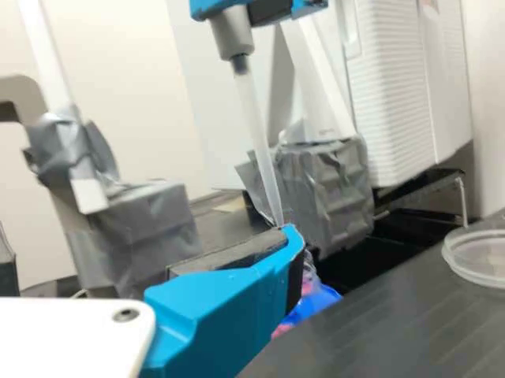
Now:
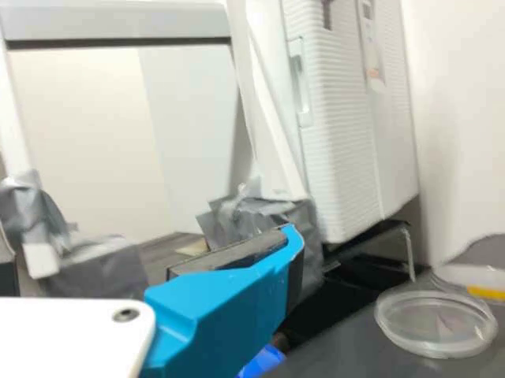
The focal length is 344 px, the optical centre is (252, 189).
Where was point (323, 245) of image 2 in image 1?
[373, 190]
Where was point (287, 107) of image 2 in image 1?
[332, 38]
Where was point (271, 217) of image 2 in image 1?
[319, 156]
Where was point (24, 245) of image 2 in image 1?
[72, 180]
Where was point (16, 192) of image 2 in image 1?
[58, 126]
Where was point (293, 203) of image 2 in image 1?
[342, 142]
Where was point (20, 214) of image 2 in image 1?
[64, 149]
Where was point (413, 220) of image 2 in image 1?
[466, 169]
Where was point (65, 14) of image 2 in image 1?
out of view
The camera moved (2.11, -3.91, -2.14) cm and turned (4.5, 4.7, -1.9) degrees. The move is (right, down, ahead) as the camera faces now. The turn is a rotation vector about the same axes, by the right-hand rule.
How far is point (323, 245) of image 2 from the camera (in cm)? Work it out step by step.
In image 1: (373, 190)
Lens distortion: small
Corrected for the turn = (373, 190) rotated by (-4.5, -4.7, 1.9) degrees = (342, 220)
Disparity in y = 220 − 245 = -25 px
Pixels from centre = 220 − 189 = 31 px
Depth = (focal length × move down − pixels from centre × move ahead) ÷ disparity = (344 × (-3.91) − 31 × (-2.14)) ÷ (-25) = (-1345.04 − (-66.34)) ÷ (-25) = -1278.7 ÷ (-25) = 51.1 cm
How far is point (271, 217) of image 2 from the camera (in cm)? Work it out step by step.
In image 1: (319, 156)
Lens distortion: small
Corrected for the turn = (319, 156) rotated by (-4.5, -4.7, 1.9) degrees = (290, 185)
Disparity in y = 185 − 217 = -32 px
Pixels from centre = 185 − 189 = -4 px
Depth = (focal length × move down − pixels from centre × move ahead) ÷ disparity = (344 × (-3.91) − (-4) × (-2.14)) ÷ (-32) = (-1345.04 − 8.56) ÷ (-32) = -1353.6 ÷ (-32) = 42.3 cm
